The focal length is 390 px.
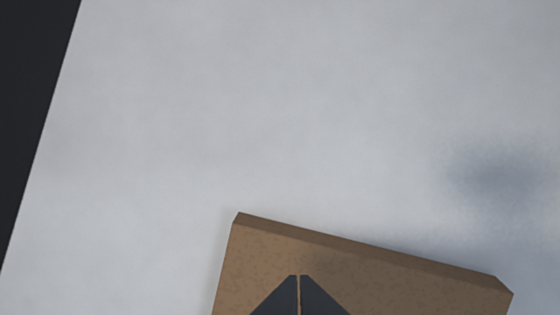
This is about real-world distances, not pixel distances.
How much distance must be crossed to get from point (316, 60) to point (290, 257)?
4.67 inches

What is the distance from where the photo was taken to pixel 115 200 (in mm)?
259

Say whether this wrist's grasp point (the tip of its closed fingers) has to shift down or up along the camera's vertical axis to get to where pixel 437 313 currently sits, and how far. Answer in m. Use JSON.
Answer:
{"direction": "down", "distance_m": 0.046}

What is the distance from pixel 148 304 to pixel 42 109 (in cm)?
58.9

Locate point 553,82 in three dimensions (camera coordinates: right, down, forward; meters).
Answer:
(0.160, -0.044, 0.230)

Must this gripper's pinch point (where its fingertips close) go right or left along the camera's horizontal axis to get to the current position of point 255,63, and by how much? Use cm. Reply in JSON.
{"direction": "left", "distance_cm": 2.1}

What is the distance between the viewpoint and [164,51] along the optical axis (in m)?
0.242

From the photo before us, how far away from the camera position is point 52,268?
0.270 meters

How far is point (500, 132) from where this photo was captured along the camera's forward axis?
236 millimetres

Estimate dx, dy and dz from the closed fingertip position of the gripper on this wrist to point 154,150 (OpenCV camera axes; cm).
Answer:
(-8.7, -5.1, 11.2)

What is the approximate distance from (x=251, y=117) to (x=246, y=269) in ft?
0.302

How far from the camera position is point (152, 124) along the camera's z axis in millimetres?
249

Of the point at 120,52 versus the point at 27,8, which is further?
the point at 27,8

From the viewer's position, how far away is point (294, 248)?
23.0 cm

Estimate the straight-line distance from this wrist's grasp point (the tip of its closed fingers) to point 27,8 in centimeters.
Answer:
64.3

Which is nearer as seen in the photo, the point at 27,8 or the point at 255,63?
the point at 255,63

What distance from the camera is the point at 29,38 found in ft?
2.003

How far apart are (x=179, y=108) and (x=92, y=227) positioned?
0.101 metres

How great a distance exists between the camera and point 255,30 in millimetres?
236

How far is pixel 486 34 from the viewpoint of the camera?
228 mm

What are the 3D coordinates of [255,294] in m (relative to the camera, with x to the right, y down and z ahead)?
(-0.015, 0.083, 0.236)

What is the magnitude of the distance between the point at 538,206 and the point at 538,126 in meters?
0.050

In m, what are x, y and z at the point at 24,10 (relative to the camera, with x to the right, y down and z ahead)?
(-0.377, -0.217, 0.577)

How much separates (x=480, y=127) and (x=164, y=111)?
194 millimetres
